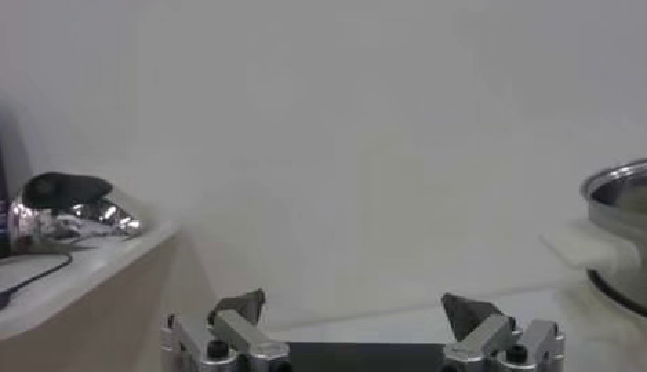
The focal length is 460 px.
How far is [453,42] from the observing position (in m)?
0.661

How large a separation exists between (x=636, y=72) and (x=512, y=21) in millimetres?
194

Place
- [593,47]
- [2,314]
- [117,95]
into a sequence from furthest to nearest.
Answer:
[117,95]
[593,47]
[2,314]

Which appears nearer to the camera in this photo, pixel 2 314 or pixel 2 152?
pixel 2 314

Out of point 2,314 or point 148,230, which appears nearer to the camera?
point 2,314

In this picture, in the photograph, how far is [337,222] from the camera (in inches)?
27.92

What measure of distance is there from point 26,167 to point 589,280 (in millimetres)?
816

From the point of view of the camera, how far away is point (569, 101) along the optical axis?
2.148ft

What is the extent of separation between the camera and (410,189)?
69.1cm

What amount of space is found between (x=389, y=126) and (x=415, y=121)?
3.9 centimetres

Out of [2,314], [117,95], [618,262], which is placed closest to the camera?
[618,262]

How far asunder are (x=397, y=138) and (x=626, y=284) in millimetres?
409

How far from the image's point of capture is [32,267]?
1.855 ft

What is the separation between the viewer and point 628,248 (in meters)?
0.304

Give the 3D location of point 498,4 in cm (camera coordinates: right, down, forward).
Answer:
(25.2, -26.0, 65.0)

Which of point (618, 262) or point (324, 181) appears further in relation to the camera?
point (324, 181)

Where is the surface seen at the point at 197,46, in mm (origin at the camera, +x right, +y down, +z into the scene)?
(-191, -213, 701)

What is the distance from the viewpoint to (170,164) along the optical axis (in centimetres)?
72.7

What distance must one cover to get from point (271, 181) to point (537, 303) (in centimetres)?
43.8

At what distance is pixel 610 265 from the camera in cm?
30.7

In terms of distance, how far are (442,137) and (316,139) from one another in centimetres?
18.9

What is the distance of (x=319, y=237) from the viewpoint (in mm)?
715

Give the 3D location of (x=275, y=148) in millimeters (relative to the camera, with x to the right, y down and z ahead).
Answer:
(-74, -58, 705)
